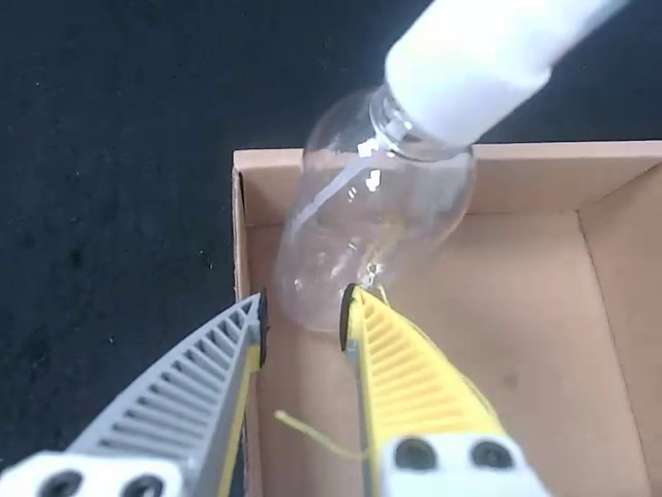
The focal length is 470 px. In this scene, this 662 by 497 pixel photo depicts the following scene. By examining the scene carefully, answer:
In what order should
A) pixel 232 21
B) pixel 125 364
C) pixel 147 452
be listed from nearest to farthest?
pixel 147 452
pixel 125 364
pixel 232 21

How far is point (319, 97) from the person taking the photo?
215 mm

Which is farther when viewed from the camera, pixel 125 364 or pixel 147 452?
pixel 125 364

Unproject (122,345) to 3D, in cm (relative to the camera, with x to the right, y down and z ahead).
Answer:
(-7.2, 3.8, 17.3)

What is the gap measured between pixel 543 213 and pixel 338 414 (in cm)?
12.5

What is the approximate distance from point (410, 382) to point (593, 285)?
0.476ft

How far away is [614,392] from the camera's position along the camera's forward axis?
188 millimetres

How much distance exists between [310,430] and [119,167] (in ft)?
0.419

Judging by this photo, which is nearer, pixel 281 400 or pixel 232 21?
pixel 281 400

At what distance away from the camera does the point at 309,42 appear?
0.223 meters

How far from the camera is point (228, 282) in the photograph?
18.4 cm

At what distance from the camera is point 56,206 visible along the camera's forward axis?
185mm

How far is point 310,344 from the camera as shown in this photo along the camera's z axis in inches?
7.12

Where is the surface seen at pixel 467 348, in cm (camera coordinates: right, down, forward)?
(5.9, 4.2, 18.9)

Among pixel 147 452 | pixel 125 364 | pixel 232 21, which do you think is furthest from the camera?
pixel 232 21

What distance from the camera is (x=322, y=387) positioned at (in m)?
0.177

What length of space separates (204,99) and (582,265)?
179 mm

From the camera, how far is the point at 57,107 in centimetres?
19.8

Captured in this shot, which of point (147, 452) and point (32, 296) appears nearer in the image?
point (147, 452)

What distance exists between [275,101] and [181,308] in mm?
98

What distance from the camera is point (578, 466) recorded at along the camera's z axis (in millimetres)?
179

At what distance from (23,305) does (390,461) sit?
0.155 meters

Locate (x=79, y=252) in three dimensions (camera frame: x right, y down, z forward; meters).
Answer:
(-0.092, 0.004, 0.181)
